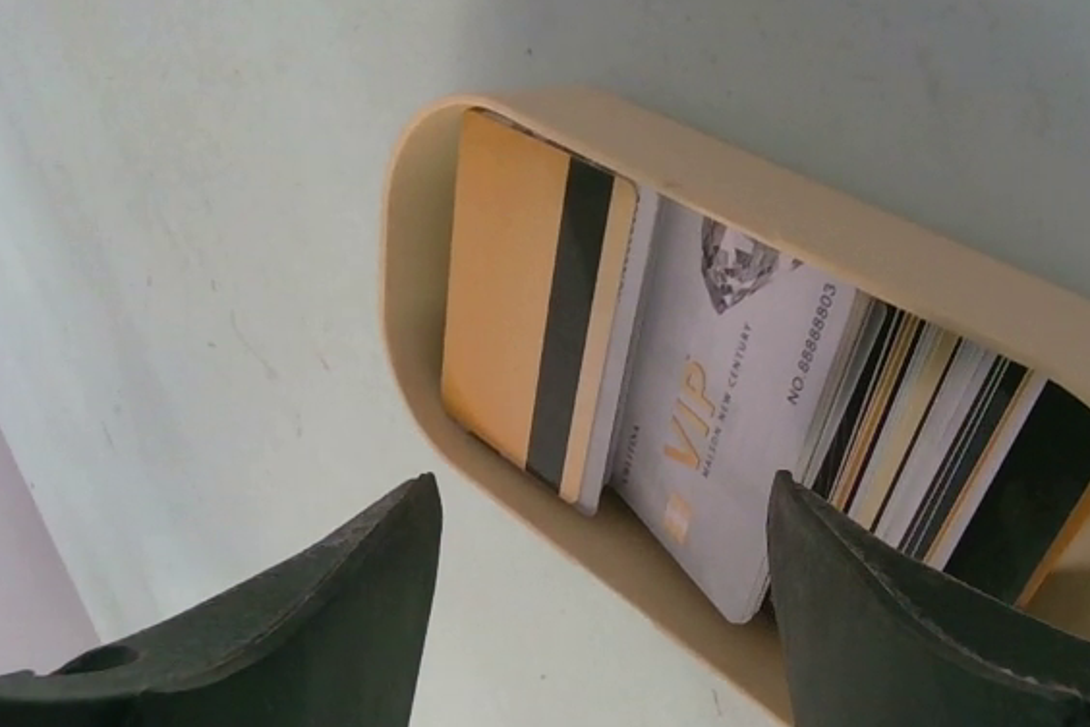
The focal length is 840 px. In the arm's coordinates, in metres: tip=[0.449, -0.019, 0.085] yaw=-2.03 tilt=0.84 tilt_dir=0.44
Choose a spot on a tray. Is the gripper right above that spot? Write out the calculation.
Tray: at (866, 231)
Spot straight below the gripper: (720, 428)
Error right in the picture ≈ 0.020 m
Error up in the picture ≈ 0.042 m
Picture right, in the arm's axes = (cos(yaw), sin(yaw)) = (cos(-2.03), sin(-2.03)) = (-0.443, -0.896)
Picture up, in the arm's axes = (-sin(yaw), cos(yaw)) = (0.896, -0.443)
Move = error right * picture right + error up * picture up = 0.020 * (-0.443, -0.896) + 0.042 * (0.896, -0.443) = (0.029, -0.037) m
Goal = tip + move = (0.449, -0.019) + (0.029, -0.037) = (0.478, -0.056) m
Distance to move = sqrt(0.029^2 + (-0.037)^2) = 0.047 m
Lined up (within 0.02 m)? 0.047 >= 0.02, so no
